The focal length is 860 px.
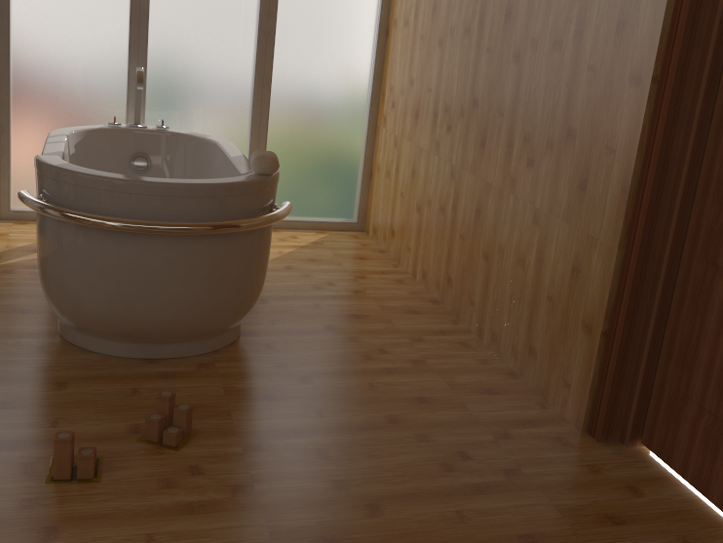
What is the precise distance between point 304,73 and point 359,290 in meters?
1.48

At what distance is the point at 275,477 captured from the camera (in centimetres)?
248

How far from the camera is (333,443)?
2706 mm

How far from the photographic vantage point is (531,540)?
2315mm

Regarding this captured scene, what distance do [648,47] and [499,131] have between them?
3.30 ft

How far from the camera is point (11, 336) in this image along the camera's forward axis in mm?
3210

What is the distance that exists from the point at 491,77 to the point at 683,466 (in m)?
1.79

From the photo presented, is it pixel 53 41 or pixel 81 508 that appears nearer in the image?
pixel 81 508

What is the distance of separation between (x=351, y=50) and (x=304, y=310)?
1.86m

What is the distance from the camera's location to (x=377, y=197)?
508 centimetres

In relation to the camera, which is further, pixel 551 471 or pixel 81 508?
pixel 551 471

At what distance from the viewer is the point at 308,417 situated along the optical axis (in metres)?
2.85

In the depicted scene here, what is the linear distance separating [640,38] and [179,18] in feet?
9.17

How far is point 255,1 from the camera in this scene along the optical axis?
15.6 feet

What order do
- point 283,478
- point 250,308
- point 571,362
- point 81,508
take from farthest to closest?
1. point 250,308
2. point 571,362
3. point 283,478
4. point 81,508

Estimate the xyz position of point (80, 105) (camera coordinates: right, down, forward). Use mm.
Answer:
(-1517, -894, 4655)

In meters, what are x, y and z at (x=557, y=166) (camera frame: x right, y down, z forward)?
(0.71, -0.38, 3.13)

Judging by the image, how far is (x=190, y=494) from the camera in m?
2.35

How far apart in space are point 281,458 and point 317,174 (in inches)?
111

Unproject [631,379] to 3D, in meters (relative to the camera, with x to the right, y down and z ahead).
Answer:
(0.89, 0.36, 2.86)

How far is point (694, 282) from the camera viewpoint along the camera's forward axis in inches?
104

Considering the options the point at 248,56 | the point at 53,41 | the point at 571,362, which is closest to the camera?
the point at 571,362
